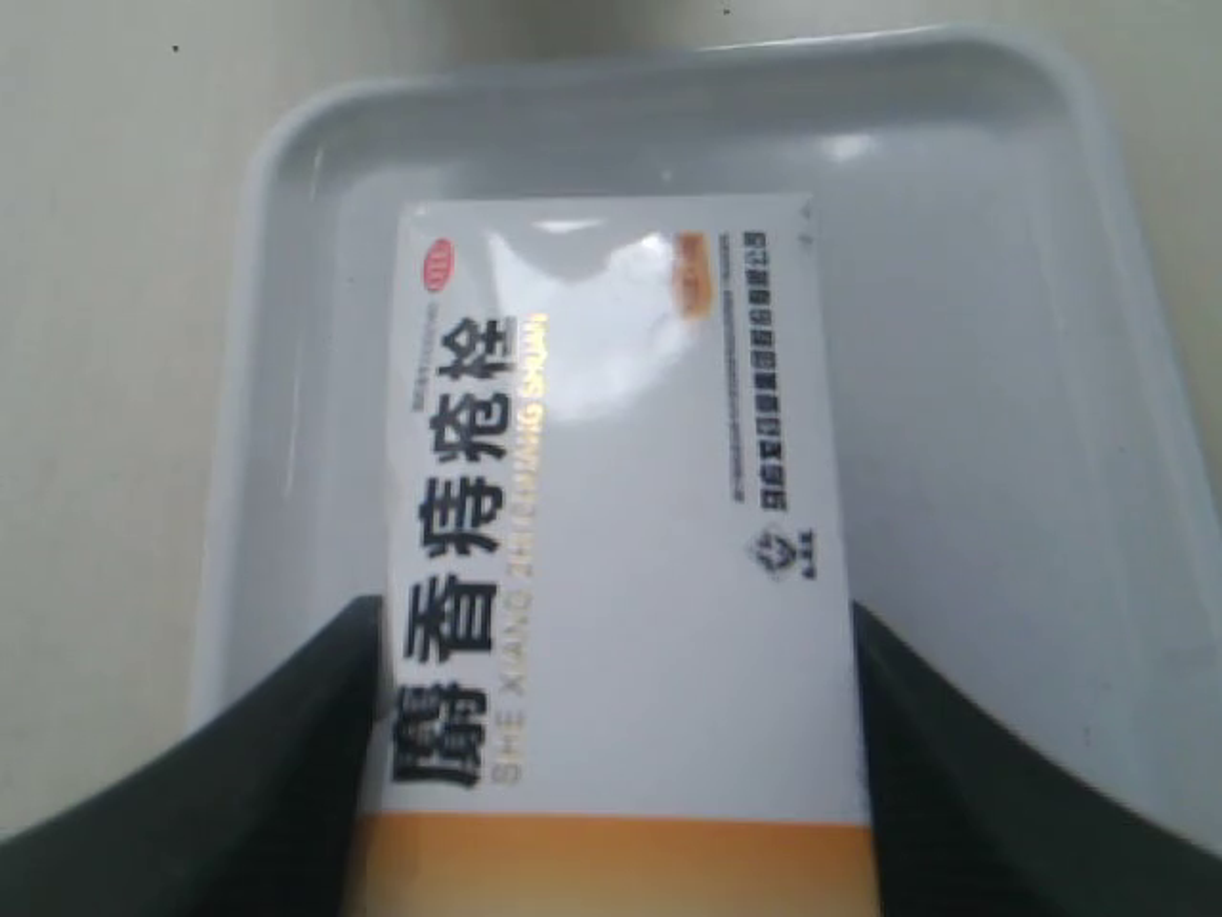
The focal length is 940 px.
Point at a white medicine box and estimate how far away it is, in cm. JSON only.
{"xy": [611, 554], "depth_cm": 9.8}
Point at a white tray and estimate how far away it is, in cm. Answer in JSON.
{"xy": [1032, 383], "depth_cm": 19.4}
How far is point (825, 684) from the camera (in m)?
0.093
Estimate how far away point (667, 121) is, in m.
0.221
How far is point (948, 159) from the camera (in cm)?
21.3
